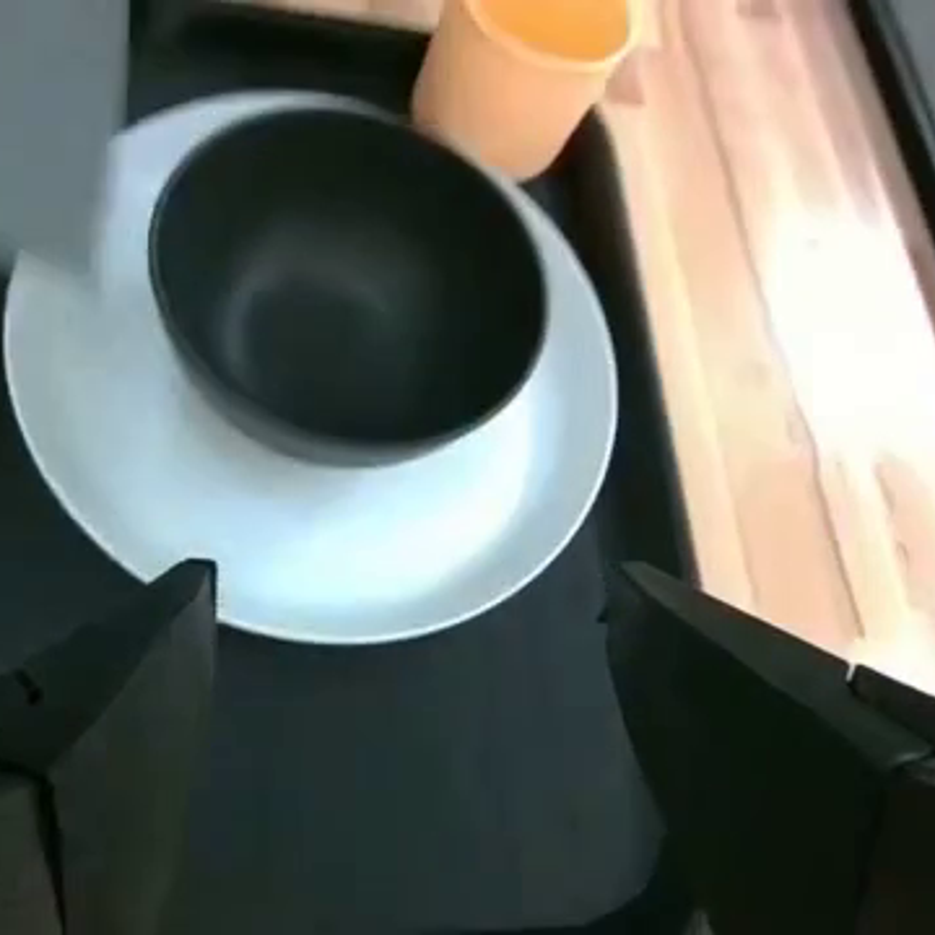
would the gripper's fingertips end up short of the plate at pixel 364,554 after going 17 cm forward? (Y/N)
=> Y
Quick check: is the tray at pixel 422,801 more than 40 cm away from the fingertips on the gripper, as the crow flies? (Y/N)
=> N
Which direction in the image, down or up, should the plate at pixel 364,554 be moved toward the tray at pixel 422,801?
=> down
